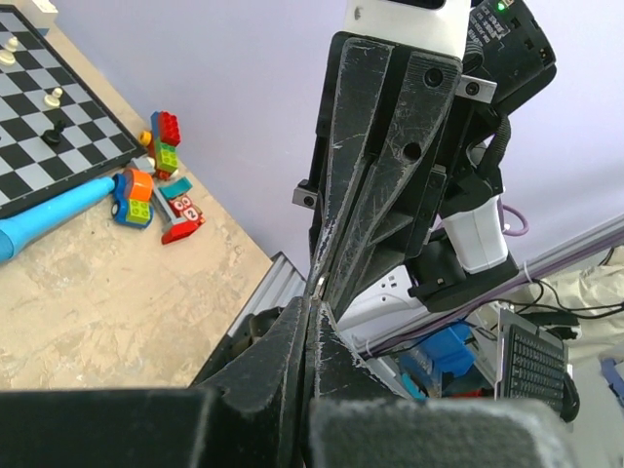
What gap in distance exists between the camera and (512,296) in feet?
2.666

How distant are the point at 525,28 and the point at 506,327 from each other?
565mm

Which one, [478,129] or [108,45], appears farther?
[108,45]

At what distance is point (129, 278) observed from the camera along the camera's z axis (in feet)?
2.136

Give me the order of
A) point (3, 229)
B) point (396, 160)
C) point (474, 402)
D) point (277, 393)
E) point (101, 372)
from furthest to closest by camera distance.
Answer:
point (101, 372), point (3, 229), point (396, 160), point (277, 393), point (474, 402)

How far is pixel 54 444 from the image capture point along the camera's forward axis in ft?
0.101

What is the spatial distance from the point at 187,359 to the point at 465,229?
0.459 m

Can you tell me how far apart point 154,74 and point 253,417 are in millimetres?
899

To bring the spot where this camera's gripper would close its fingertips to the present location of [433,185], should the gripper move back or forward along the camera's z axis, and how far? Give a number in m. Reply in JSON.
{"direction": "forward", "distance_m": 0.058}

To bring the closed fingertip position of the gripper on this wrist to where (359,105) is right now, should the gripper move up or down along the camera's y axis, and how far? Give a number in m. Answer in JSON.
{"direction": "up", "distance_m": 0.081}

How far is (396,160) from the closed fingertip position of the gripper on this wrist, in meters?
0.073

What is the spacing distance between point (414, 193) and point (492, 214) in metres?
0.251

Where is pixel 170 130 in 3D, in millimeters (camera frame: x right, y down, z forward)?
(-265, -194, 797)

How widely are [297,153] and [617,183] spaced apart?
57.0 cm

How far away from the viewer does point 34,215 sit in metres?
0.554

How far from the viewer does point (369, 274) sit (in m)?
0.204

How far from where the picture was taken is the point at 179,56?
79.7 cm

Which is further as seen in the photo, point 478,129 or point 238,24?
point 238,24

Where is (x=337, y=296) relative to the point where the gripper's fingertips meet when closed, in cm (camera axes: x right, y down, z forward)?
(1.1, -0.1, 1.5)

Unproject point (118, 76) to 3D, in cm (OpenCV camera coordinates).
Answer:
(-38.3, -31.2, 84.7)

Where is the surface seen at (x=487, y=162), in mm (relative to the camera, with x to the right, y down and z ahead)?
(138, -56, 322)

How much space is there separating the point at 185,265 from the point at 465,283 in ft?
1.550

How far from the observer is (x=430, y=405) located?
0.105 feet

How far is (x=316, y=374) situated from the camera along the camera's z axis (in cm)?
8.1

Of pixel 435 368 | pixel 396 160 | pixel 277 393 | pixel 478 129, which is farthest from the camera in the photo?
pixel 435 368

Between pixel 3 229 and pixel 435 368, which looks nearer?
pixel 3 229

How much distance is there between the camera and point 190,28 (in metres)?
0.769
